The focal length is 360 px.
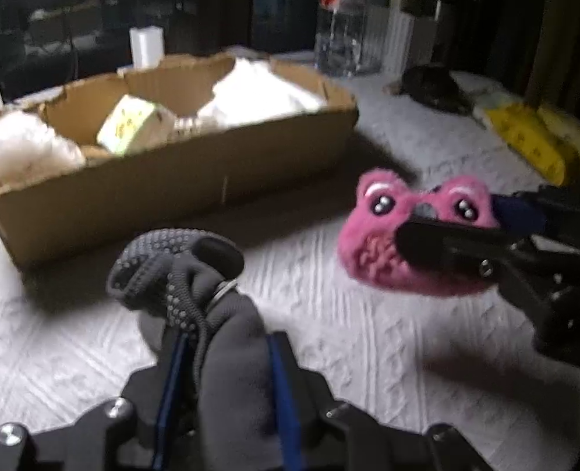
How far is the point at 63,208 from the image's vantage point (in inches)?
6.37

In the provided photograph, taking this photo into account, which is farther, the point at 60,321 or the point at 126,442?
the point at 60,321

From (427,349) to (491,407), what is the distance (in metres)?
0.056

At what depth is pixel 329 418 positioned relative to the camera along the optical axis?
0.077 metres

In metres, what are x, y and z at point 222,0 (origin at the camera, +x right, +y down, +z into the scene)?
(-0.088, -0.371, 0.466)

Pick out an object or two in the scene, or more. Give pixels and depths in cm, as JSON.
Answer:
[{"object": "cardboard box", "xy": [169, 180], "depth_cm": 19.6}, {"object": "grey glove", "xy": [221, 361], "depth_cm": 10.0}]

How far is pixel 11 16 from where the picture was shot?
0.950 ft

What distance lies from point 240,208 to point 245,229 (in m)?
0.021

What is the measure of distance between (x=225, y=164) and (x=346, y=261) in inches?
4.08

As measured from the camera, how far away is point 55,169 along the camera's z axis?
18.4 cm

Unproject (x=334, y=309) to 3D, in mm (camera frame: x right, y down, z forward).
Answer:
(26, 41, 200)

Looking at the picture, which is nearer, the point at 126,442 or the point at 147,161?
the point at 126,442

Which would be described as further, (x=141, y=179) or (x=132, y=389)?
(x=141, y=179)

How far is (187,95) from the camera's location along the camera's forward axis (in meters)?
0.292

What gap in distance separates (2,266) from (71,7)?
1.292 ft

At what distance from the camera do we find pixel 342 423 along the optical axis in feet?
0.245

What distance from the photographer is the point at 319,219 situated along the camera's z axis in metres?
0.252

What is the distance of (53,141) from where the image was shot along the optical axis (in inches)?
7.11
